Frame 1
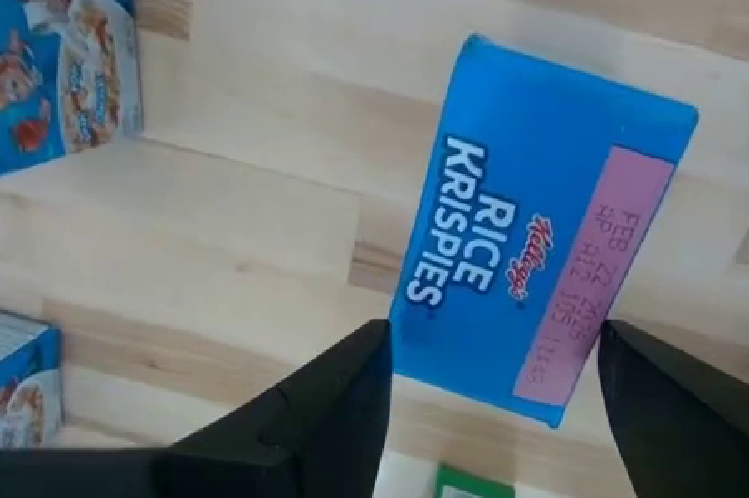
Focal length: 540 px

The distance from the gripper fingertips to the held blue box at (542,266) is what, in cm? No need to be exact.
Around 2 centimetres.

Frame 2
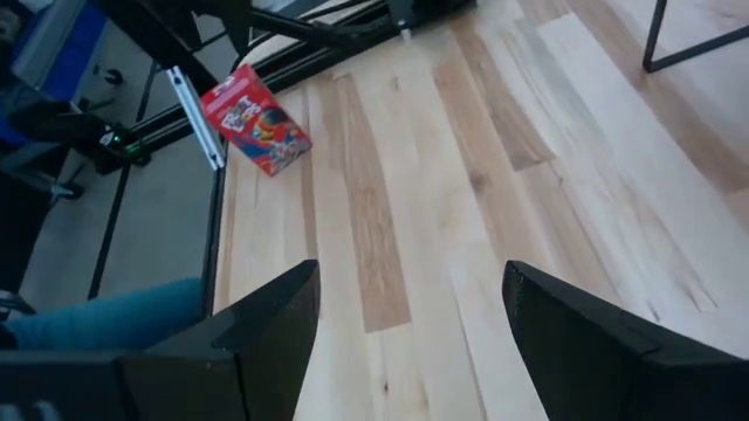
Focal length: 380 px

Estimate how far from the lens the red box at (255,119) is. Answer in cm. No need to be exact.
Around 44 centimetres.

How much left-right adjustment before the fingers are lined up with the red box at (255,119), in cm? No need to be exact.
15 centimetres to the left.

